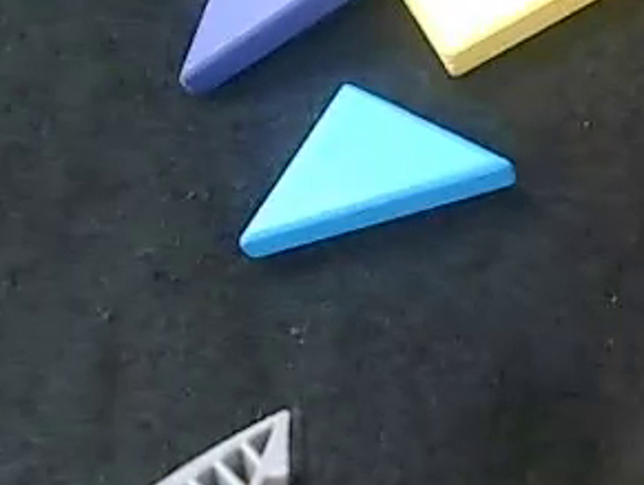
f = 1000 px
### Does point (505, 419) appear deeper in the image than point (240, 162)? (yes/no)
no

### Tell me the distance between the camera and the small blue triangle seen at (375, 171).
~171 millimeters

### Camera distance of point (209, 404)?
~174 millimeters

